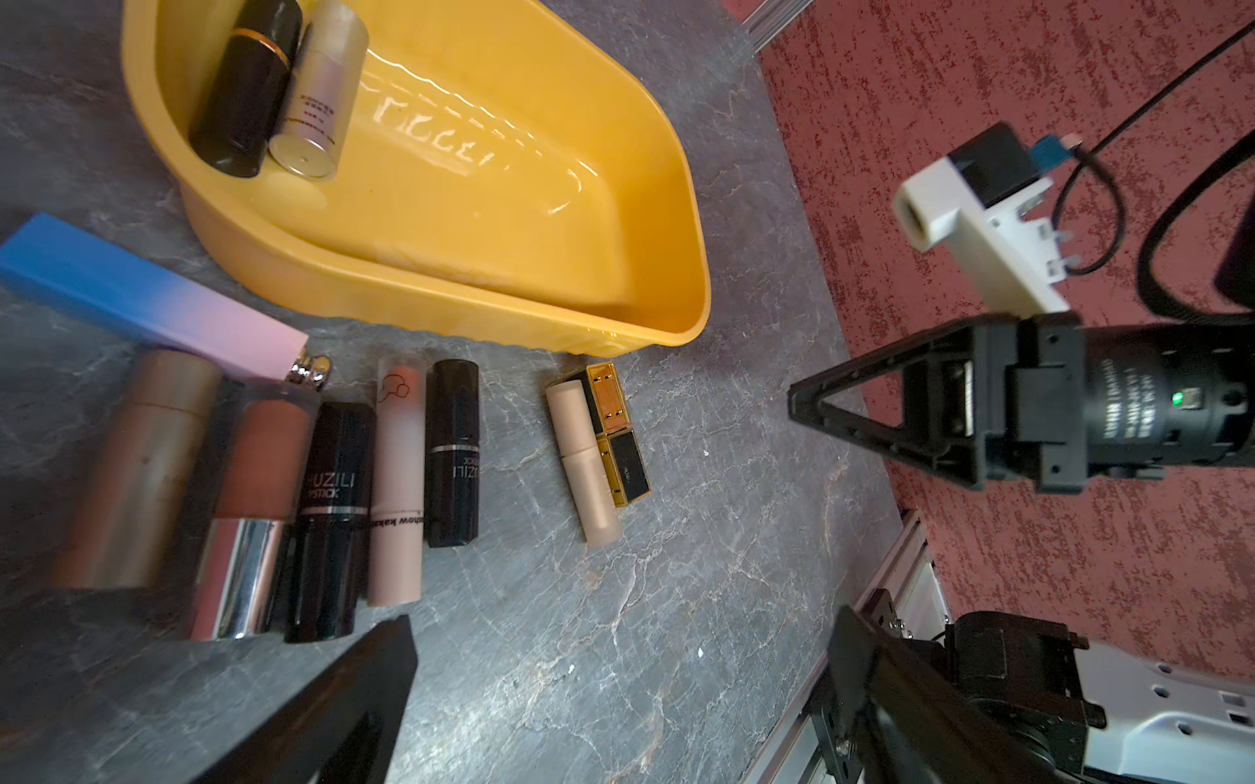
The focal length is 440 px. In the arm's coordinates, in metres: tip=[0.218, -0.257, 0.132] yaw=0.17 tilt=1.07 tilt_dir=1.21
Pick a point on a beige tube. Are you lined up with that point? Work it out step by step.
Beige tube: at (588, 469)
Spot straight below the gripper: (414, 611)
Error right in the image ≈ 0.074 m
Error up in the image ≈ 0.063 m
Image right, in the arm's axes = (cos(yaw), sin(yaw)) = (cos(0.17), sin(0.17)) = (0.986, 0.169)
Image up, in the arm's axes = (-sin(yaw), cos(yaw)) = (-0.169, 0.986)
Move = error right × image right + error up × image up = 0.074 × (0.986, 0.169) + 0.063 × (-0.169, 0.986) = (0.062, 0.075) m
New position = tip + move = (0.218, -0.257) + (0.062, 0.075) = (0.280, -0.182) m
Distance to move = √(0.062² + 0.075²) = 0.097 m
Lined up (within 0.02 m)? 0.097 ≥ 0.02, so no
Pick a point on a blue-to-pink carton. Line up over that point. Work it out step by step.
Blue-to-pink carton: at (150, 295)
Spot straight below the gripper: (414, 611)
Error right in the image ≈ -0.102 m
Error up in the image ≈ 0.087 m
Image right, in the arm's axes = (cos(yaw), sin(yaw)) = (cos(0.17), sin(0.17)) = (0.986, 0.169)
Image up, in the arm's axes = (-sin(yaw), cos(yaw)) = (-0.169, 0.986)
Move = error right × image right + error up × image up = -0.102 × (0.986, 0.169) + 0.087 × (-0.169, 0.986) = (-0.115, 0.069) m
New position = tip + move = (0.218, -0.257) + (-0.115, 0.069) = (0.103, -0.188) m
Distance to move = √((-0.115)² + 0.069²) = 0.134 m
Lined up already (within 0.02 m)? 0.134 ≥ 0.02, so no
